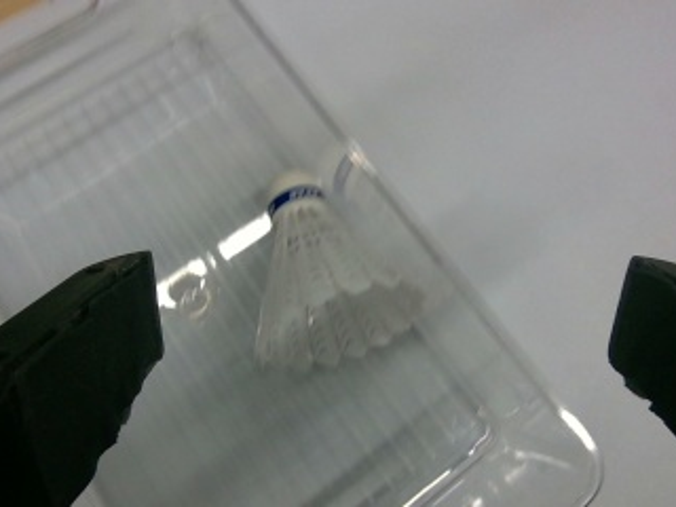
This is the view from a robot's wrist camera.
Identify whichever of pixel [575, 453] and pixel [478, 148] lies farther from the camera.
pixel [478, 148]
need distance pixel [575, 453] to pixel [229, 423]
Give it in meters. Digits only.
0.146
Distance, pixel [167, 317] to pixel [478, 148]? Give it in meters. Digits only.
0.166
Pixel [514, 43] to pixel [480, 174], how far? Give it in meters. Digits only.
0.078
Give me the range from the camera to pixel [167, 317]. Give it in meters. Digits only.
0.205
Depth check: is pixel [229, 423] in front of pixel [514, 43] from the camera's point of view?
yes
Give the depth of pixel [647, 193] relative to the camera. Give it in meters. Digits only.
0.219
